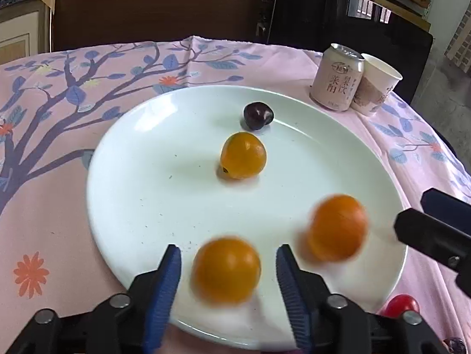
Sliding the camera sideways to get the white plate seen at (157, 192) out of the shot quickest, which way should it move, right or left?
right
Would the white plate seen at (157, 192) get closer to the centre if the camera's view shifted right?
no
